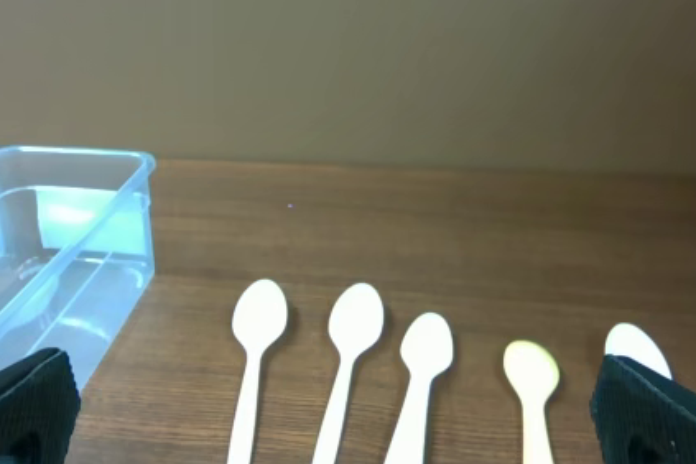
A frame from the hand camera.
The left/right gap between the gripper fingers and the container near (12,269) measures 10 inches left.
